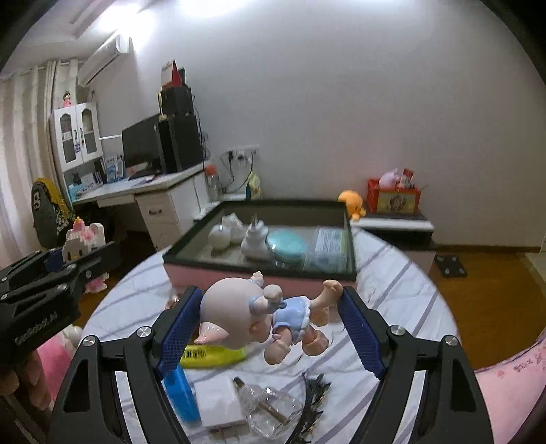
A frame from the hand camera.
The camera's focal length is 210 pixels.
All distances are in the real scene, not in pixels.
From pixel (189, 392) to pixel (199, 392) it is 0.5 in.
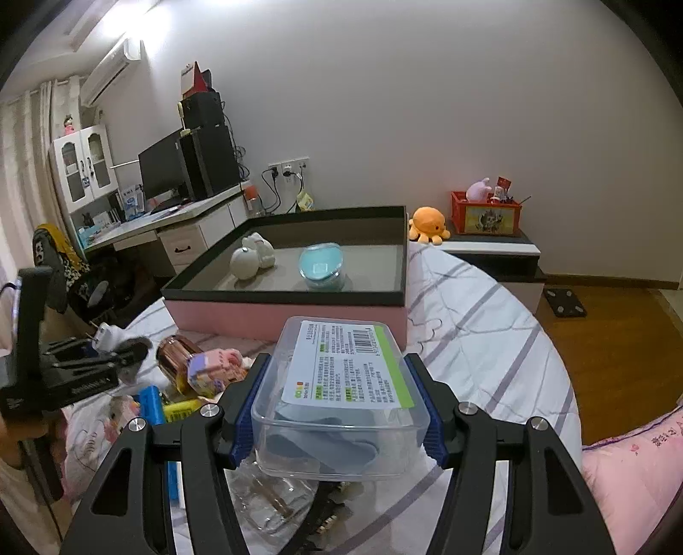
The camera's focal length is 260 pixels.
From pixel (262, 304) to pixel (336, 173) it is 47.8 in.
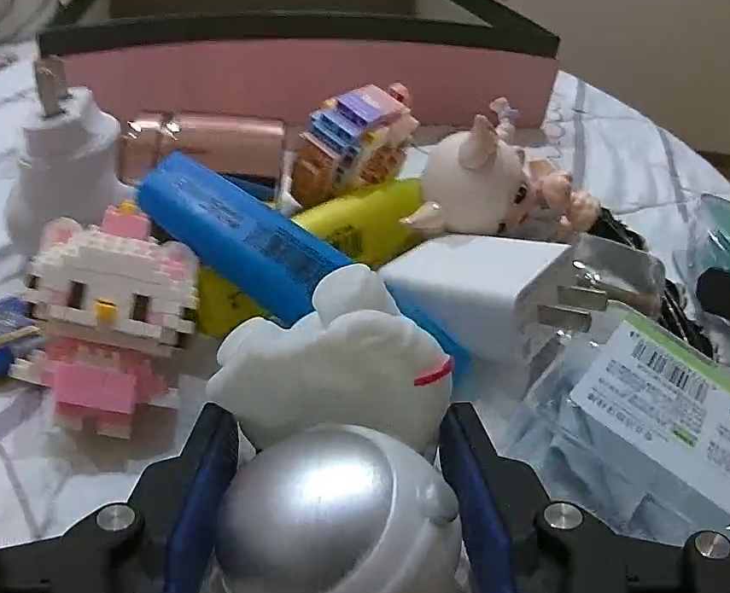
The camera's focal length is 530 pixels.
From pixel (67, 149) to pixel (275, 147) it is 2.7 in.
